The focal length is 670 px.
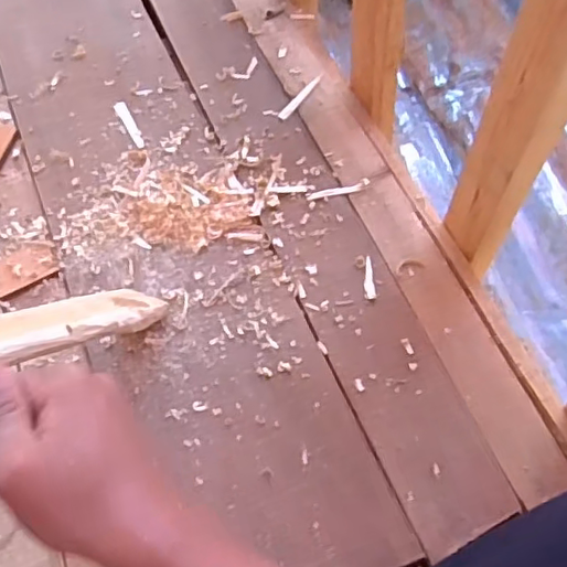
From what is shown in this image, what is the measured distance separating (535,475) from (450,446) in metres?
0.07

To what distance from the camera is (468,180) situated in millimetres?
599

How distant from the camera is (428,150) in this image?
121.5 cm

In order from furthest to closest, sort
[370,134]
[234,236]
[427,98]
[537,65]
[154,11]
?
1. [427,98]
2. [154,11]
3. [370,134]
4. [234,236]
5. [537,65]

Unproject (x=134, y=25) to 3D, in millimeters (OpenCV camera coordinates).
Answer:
(-183, -316, 803)

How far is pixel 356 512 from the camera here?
0.55 m

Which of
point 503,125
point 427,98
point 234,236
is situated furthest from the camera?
point 427,98

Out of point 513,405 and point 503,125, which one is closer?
point 503,125

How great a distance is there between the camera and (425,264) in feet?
2.11

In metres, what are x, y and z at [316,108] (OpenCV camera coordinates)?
(0.036, -0.193, 0.733)

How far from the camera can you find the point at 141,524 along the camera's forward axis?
30.9 cm

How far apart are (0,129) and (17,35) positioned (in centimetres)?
14.5

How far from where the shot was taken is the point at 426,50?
1.30 m

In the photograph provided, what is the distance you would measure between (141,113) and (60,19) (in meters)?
0.19

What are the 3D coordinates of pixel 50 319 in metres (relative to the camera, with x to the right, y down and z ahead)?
(-0.159, 0.024, 0.449)

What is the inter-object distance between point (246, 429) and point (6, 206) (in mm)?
354

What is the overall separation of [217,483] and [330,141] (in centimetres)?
36.8

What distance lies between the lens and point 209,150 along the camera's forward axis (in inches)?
28.05

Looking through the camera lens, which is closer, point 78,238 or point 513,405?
point 513,405

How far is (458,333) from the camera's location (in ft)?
2.00

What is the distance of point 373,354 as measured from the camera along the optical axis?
0.61 metres

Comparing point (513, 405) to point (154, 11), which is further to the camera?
point (154, 11)

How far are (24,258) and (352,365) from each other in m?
0.34
